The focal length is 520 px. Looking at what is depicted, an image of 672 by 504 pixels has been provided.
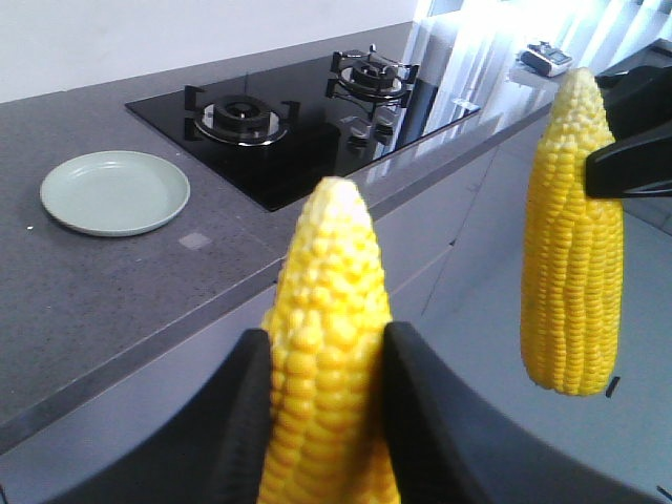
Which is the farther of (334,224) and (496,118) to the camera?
(496,118)

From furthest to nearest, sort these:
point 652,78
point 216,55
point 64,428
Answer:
point 216,55 → point 64,428 → point 652,78

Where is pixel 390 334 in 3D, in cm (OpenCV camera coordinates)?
(1.4, 2.2, 11.0)

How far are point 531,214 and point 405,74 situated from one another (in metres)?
1.064

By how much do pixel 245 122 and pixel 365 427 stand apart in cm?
86.3

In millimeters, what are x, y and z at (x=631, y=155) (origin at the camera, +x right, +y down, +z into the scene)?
(148, -36, 253)

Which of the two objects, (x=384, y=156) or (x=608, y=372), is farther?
(x=384, y=156)

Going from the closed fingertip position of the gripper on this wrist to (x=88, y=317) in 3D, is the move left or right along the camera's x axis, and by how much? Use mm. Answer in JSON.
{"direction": "left", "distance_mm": 273}

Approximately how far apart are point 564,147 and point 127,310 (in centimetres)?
51.7

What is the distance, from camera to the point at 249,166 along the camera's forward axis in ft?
2.877

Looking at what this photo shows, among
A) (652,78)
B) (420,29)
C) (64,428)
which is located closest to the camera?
(652,78)

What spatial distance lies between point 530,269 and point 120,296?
19.50 inches

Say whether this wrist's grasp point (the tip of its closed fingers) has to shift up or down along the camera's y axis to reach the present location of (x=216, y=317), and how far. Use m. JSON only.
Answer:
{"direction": "down", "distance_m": 0.078}

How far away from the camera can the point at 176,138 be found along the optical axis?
2.945 feet

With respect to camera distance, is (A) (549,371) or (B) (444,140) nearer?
(A) (549,371)

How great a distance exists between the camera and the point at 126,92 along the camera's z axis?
979mm

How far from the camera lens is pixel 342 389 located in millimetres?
118

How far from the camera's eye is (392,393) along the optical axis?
104 millimetres

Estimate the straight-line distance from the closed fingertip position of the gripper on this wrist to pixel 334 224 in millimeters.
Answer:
32

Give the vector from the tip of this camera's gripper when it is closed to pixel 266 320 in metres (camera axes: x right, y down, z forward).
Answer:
(-0.016, -0.007, 0.011)

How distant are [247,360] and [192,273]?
23.48 inches

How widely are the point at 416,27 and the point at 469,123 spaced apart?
646mm

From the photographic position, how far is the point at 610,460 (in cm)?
171.0

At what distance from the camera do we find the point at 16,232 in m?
0.668

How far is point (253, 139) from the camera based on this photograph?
928 millimetres

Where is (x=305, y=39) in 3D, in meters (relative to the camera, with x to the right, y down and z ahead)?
(-0.059, -0.519, 1.409)

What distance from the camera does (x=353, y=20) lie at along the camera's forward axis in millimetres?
1523
